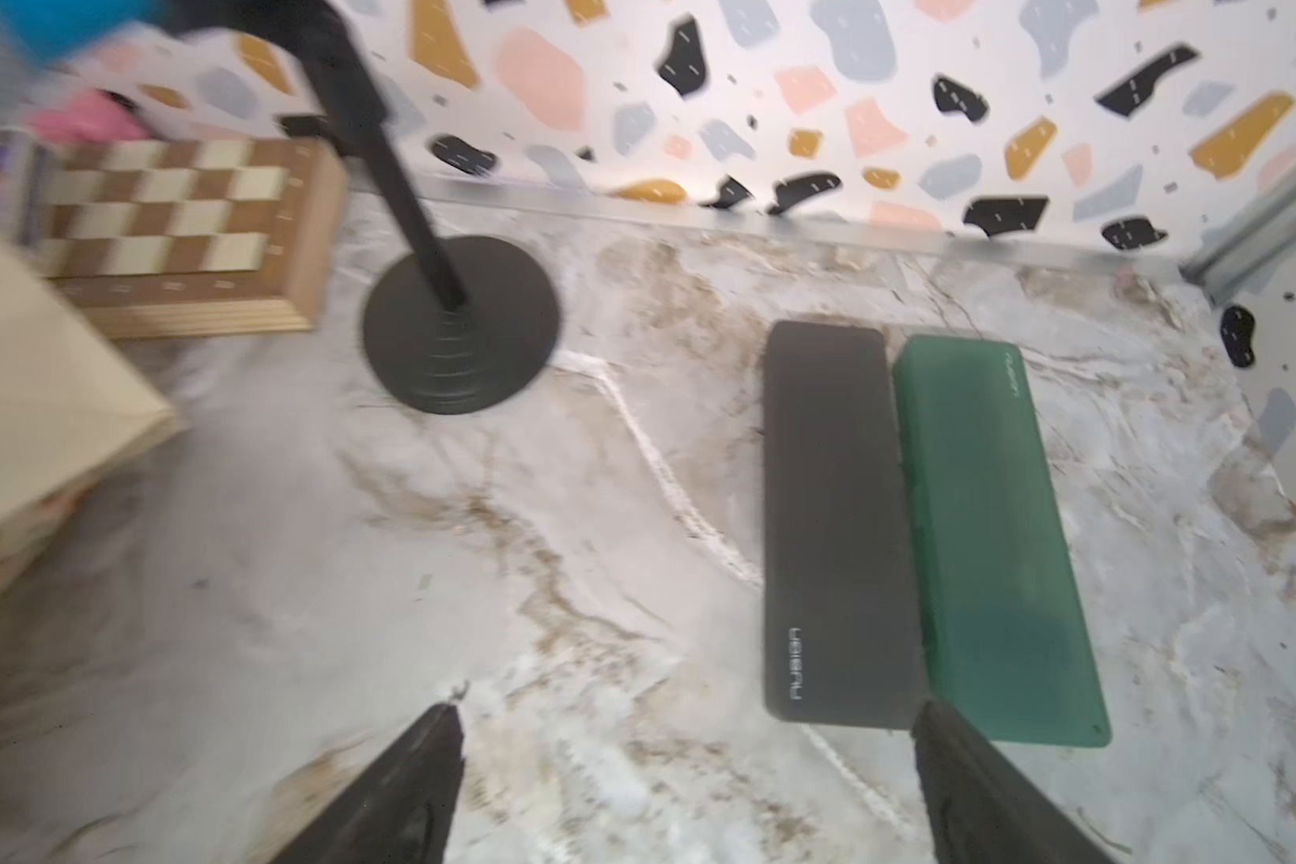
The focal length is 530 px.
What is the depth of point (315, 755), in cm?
22.9
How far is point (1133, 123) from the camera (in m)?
0.340
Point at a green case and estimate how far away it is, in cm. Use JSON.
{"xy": [1004, 623], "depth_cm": 24.4}
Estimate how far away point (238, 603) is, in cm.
25.2
